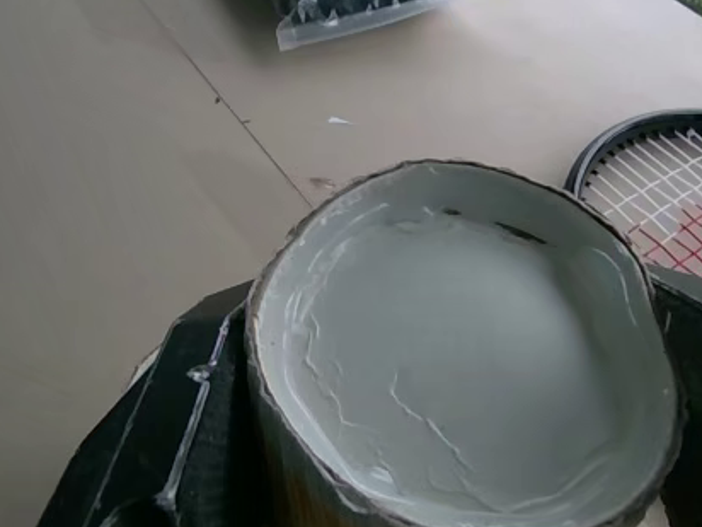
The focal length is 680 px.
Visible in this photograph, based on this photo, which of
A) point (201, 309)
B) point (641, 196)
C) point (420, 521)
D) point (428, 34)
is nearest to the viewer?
point (420, 521)

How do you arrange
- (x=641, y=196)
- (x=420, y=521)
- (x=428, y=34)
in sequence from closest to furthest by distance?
1. (x=420, y=521)
2. (x=641, y=196)
3. (x=428, y=34)

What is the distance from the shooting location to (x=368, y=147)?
1.183 feet

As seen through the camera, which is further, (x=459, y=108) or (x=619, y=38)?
(x=619, y=38)

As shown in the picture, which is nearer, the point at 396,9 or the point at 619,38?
the point at 396,9

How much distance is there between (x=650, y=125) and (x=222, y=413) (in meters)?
0.378

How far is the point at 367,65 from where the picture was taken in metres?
0.413

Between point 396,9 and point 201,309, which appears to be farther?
point 396,9

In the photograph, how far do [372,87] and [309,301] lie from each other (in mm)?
335

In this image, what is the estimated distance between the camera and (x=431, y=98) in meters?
0.399

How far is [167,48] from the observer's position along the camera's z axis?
38.6 cm

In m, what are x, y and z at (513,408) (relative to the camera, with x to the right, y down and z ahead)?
(0.018, 0.016, 0.077)

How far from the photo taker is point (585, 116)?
401 millimetres

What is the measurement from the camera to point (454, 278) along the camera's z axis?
86 millimetres

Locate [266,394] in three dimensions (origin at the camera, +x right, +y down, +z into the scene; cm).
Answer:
(-0.9, 1.4, 7.2)

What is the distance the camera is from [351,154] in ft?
1.161

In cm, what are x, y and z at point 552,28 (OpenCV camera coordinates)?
(14.6, -17.0, 47.0)

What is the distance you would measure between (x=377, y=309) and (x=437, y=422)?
1.6 cm

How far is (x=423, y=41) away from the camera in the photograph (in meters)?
0.437

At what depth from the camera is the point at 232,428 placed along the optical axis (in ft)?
0.243

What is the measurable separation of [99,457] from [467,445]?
3.7cm

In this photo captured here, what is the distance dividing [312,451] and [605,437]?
0.032m

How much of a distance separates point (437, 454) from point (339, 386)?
1.3 centimetres
